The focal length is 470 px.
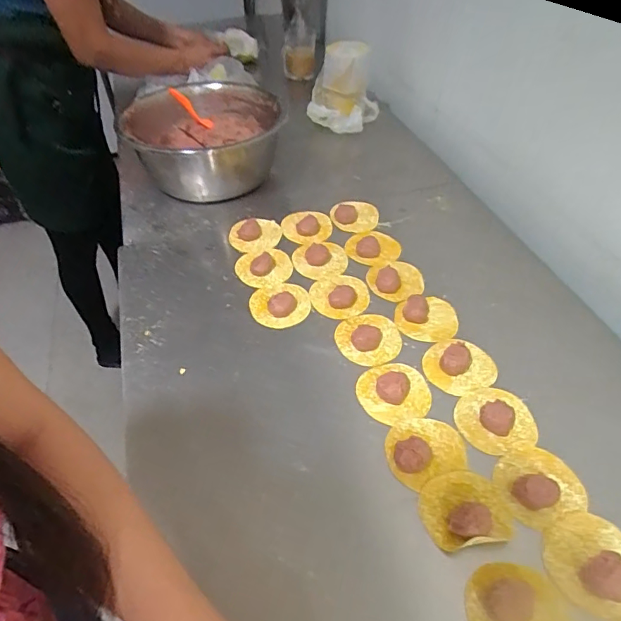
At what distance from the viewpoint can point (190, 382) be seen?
569 mm

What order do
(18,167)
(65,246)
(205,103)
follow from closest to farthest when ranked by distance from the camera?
(205,103) → (18,167) → (65,246)

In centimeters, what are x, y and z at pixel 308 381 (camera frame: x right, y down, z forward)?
(-0.2, 8.6, 56.9)

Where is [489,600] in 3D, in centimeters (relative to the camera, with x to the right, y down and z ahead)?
(14.8, 24.0, 39.3)

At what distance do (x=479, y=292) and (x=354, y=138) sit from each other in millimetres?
438

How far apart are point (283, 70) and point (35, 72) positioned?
1.964 ft

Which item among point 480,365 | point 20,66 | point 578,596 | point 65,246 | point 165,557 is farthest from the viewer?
point 65,246

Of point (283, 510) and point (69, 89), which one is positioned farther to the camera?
point (69, 89)

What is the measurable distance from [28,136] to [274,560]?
44.82 inches

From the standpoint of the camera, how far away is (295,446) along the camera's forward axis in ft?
1.670

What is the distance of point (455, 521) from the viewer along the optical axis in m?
0.434

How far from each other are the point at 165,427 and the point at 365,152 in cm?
61.9

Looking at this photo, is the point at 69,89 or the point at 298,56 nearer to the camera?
the point at 69,89

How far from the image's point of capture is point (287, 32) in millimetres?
1503

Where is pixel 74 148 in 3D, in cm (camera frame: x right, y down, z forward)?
(-56.1, -38.5, 113.0)

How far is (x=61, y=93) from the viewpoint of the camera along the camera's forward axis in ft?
3.503

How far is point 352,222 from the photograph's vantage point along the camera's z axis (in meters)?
0.777

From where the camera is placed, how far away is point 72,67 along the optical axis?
3.387ft

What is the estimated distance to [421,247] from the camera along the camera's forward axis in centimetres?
79.6

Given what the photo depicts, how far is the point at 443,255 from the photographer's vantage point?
79.1 centimetres

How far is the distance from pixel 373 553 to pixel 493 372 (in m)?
0.255

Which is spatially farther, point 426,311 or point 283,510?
point 426,311

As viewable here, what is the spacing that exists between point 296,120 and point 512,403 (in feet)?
2.738
